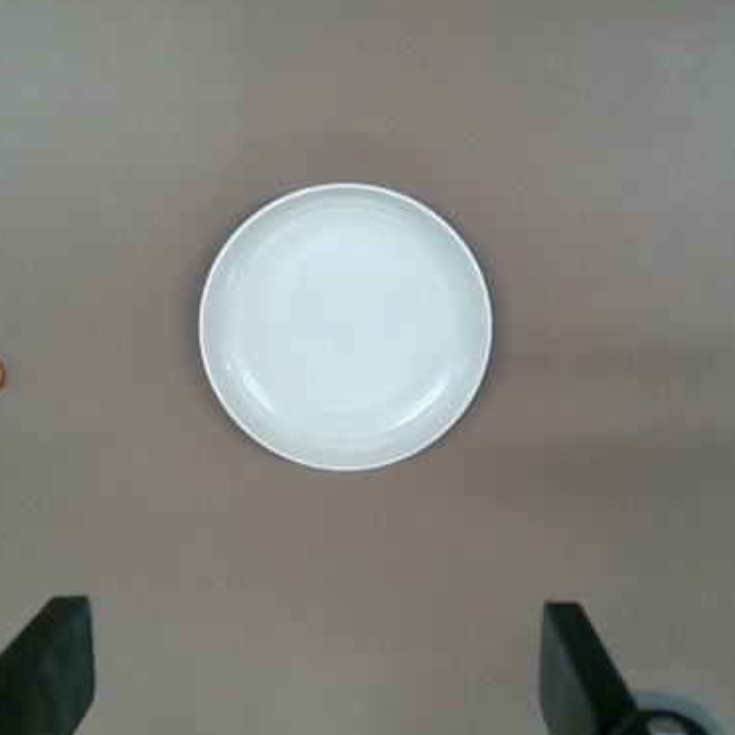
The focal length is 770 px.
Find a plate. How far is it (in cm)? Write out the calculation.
Location: (344, 317)
Edges: (200, 326), (490, 326)
Apparent size = 490 − 200 = 290 px
Actual size ≈ 19.7 cm
Distance = focal length × actual size / apparent size = 770 × 19.7 / 290 = 52.3 cm
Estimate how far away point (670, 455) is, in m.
0.568
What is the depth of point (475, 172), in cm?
52.3
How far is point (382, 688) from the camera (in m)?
0.604
